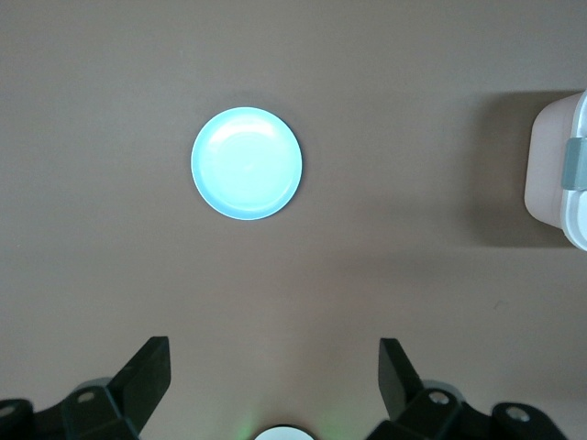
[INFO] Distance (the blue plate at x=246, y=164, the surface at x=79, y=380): 55 cm
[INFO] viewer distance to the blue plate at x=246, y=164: 61 cm
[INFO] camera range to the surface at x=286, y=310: 66 cm
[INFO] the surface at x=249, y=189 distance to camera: 61 cm
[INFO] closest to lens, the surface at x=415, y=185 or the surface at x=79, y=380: the surface at x=415, y=185
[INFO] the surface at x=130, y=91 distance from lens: 60 cm
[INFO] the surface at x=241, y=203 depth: 62 cm
